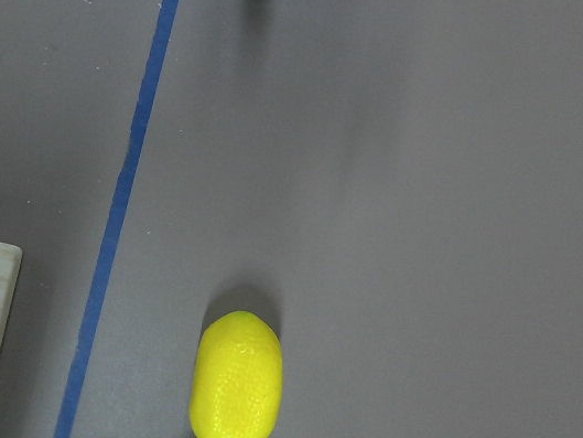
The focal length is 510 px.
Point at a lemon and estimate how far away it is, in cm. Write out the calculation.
Location: (237, 378)
Edges: (194, 374), (282, 374)
Apparent size = 282 - 194 = 88 px
Physical size ≈ 5.1 cm
Depth = focal length × physical size / apparent size = 510 × 5.1 / 88 = 29.6 cm
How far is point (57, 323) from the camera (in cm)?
32.0
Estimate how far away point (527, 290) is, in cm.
34.4
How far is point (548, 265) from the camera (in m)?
0.345
